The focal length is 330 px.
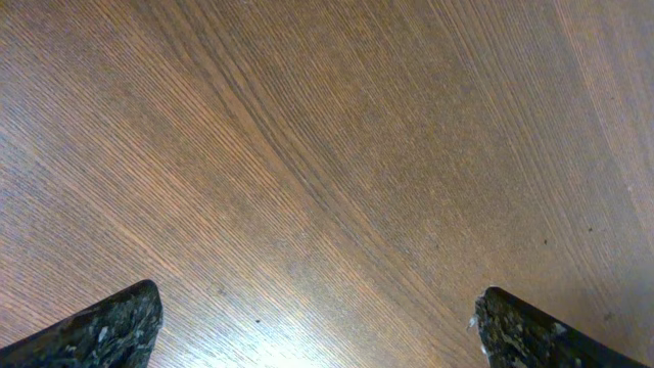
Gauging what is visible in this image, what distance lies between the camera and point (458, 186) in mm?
292

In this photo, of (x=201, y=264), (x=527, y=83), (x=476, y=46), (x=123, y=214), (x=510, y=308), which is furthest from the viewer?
(x=527, y=83)

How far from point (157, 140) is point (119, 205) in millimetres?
49

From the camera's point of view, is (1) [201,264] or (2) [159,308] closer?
(2) [159,308]

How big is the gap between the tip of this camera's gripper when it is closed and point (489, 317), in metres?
0.047

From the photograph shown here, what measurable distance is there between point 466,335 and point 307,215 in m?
0.217

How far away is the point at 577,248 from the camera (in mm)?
360

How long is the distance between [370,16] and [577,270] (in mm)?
354

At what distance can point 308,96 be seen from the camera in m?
0.234

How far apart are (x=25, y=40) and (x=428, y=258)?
1.037 feet

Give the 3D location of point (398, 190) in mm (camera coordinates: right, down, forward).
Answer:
(57, 5, 273)

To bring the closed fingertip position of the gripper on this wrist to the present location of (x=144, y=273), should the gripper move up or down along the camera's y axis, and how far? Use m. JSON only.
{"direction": "down", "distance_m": 0.026}

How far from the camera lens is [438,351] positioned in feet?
1.063

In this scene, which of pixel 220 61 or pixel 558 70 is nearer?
pixel 220 61

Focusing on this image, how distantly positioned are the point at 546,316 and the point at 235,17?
0.220 meters

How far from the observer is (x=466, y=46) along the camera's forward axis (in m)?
0.268

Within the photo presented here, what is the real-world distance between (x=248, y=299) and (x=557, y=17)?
355mm

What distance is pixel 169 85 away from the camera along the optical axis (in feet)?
0.675

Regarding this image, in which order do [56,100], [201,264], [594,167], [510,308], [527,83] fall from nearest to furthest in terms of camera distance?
[510,308], [56,100], [201,264], [527,83], [594,167]

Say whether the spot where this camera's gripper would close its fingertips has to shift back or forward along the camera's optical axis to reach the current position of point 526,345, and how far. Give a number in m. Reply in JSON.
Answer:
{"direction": "back", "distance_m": 0.019}

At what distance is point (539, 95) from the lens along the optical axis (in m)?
0.301

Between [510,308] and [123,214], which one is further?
[123,214]

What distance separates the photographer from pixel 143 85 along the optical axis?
201 mm

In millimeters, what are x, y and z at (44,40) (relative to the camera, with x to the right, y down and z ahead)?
(-157, -80, 182)

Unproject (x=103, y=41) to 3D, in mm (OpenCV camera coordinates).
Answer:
(-130, -83, 190)

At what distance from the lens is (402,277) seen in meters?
0.292

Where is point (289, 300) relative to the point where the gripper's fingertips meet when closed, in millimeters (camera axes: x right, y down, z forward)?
(-29, 57, 166)
